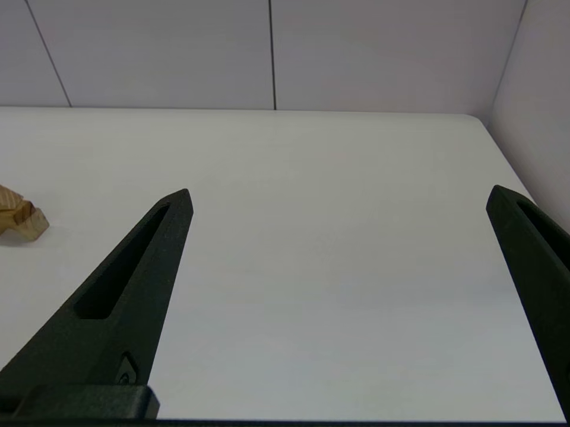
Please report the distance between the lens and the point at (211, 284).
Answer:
Somewhere near 385 mm.
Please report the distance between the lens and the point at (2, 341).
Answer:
Somewhere near 342 mm.
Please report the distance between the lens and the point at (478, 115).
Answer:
Somewhere near 652 mm.
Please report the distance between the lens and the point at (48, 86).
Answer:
Somewhere near 670 mm.
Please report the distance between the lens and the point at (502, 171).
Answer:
Somewhere near 533 mm.
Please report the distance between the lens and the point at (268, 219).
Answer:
Somewhere near 461 mm.
